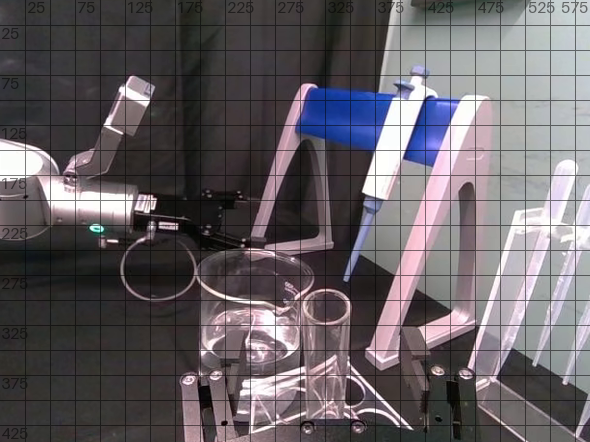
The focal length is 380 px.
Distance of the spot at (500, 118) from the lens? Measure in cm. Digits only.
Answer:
74
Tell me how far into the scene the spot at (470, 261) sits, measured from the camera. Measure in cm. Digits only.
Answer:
43
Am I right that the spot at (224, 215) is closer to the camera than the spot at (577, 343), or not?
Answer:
no
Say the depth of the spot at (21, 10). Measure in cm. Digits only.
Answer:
66
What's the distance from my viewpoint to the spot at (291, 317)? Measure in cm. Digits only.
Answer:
29
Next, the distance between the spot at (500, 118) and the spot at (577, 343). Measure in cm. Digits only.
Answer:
56
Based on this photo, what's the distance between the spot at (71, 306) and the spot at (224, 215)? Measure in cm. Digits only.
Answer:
42
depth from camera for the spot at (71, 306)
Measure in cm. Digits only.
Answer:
44
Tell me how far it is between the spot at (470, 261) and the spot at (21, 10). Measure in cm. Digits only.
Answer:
83
